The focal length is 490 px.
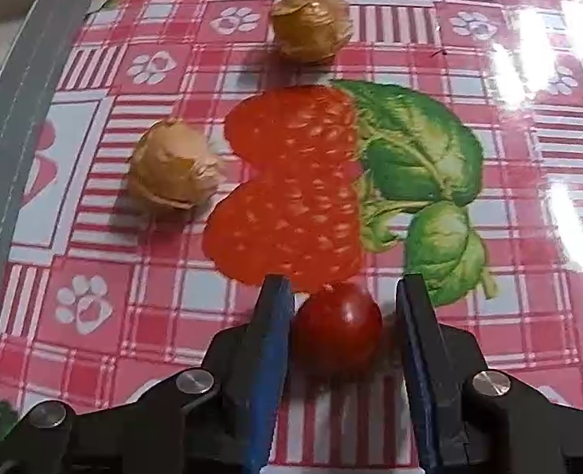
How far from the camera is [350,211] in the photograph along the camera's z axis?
0.144 m

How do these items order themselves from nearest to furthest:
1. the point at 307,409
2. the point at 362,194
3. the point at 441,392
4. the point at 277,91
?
1. the point at 441,392
2. the point at 307,409
3. the point at 362,194
4. the point at 277,91

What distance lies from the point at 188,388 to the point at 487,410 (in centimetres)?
5.1

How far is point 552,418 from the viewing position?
68mm

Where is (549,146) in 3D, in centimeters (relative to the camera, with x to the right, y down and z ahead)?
(8.7, -2.9, 14.8)

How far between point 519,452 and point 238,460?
4.3 centimetres

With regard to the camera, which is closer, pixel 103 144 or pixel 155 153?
pixel 155 153

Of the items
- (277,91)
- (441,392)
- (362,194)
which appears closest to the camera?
(441,392)

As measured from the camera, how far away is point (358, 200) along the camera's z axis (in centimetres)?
14.6

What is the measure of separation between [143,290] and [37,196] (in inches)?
2.24

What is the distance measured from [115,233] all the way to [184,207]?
28mm

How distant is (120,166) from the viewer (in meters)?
0.159

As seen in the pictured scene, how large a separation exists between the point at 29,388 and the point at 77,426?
2.58 inches

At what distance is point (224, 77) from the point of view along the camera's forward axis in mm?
173

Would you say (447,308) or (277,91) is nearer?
(447,308)

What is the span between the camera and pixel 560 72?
0.533 ft

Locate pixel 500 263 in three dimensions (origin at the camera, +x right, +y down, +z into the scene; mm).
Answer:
(59, 9, 132)

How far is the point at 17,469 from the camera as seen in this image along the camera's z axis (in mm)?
64

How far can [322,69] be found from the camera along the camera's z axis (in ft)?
0.560

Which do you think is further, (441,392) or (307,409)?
(307,409)

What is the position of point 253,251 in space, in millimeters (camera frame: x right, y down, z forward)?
(-11, 4, 141)

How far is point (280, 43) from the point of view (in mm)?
159

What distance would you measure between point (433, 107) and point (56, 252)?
0.443 feet
